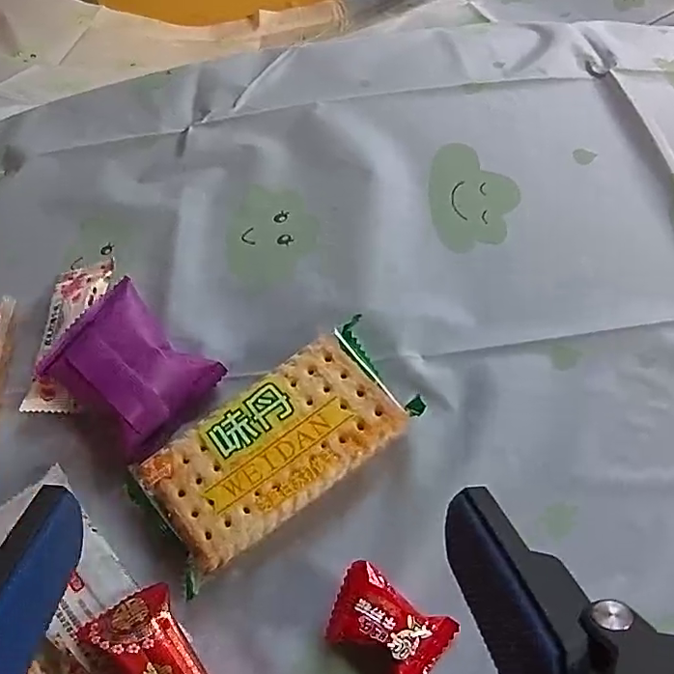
[request] Hey, quick one: which is bigger in the real world, the cracker pack or the small red candy?
1: the small red candy 2: the cracker pack
[reply] 2: the cracker pack
[request] Is the cracker pack to the right of the small red candy or to the left of it, in the image?
1: right 2: left
[reply] 2: left
[request] To get to the small red candy in this view, which way must the purple packet slide, left or right?
1: left 2: right
[reply] 2: right
[request] Is the small red candy located up or down from the cracker pack, as seen in the picture?
1: down 2: up
[reply] 1: down
[request] is the purple packet down or up from the small red candy in the photo? pick one
1: down 2: up
[reply] 2: up
